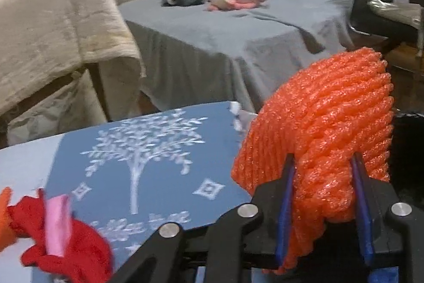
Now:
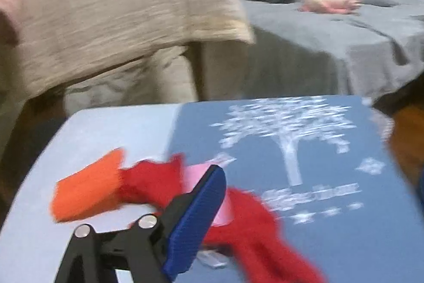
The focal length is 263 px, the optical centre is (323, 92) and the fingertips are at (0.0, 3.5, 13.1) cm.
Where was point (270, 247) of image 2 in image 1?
[90, 279]
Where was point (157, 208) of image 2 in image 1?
[35, 241]
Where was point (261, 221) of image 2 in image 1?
[92, 253]
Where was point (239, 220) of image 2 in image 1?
[74, 252]
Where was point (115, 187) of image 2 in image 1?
[8, 224]
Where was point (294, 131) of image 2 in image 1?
[147, 152]
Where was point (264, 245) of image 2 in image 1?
[85, 276]
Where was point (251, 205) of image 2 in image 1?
[89, 237]
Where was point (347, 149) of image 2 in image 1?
[188, 170]
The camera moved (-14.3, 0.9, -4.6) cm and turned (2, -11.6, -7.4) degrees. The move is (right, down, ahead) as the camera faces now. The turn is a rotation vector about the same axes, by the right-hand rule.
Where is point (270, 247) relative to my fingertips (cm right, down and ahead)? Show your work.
Match in image 1: (90, 279)
Lens distortion: too large to triangulate
Estimated depth ~ 18.5 cm
Right of the camera ~ -4.3 cm
Down from the camera ~ 12.6 cm
Offset = (right, down, depth) - fingertips = (-4.3, 12.6, 18.5) - (0.0, 3.5, 13.1) = (-4.3, 9.1, 5.4) cm
Between the fingers? no
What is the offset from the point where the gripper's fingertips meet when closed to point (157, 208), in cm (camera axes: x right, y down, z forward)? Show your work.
Match in image 1: (35, 241)
Lens distortion: too large to triangulate
Estimated depth ~ 22.5 cm
Right of the camera ~ -18.2 cm
Down from the camera ~ 12.7 cm
Offset = (right, down, depth) - fingertips = (-18.2, 12.7, 22.5) - (0.0, 3.5, 13.1) = (-18.2, 9.2, 9.4) cm
Between the fingers? no
